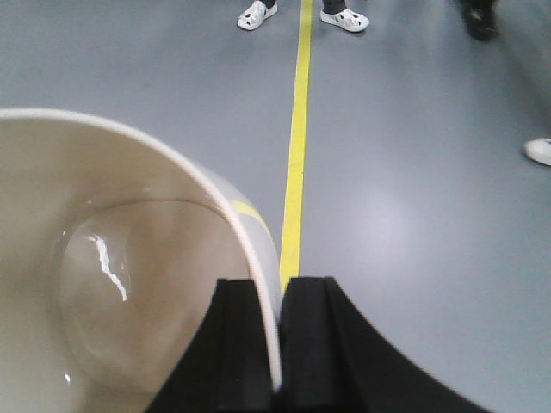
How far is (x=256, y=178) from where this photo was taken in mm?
1410

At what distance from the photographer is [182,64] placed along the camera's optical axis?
1.78 meters

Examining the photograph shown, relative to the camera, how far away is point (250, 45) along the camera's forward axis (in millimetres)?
1875

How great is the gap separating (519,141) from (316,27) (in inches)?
39.20

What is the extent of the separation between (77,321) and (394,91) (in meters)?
1.68

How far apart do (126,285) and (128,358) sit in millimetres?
34

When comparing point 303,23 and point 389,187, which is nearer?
point 389,187

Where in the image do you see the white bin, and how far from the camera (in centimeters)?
(113, 293), 20.1 centimeters

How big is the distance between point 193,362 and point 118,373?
143 millimetres

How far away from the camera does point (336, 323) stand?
9.5cm

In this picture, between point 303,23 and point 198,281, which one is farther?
point 303,23

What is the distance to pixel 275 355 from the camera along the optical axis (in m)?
0.09

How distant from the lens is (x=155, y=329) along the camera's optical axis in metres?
0.20

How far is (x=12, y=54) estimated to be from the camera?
1.78 metres

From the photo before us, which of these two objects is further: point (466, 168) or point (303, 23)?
point (303, 23)

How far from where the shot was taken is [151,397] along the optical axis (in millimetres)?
196

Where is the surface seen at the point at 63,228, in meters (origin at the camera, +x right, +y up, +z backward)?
(-0.095, -0.016, -0.192)

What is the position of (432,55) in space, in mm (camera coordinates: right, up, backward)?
(675, 592, -1867)
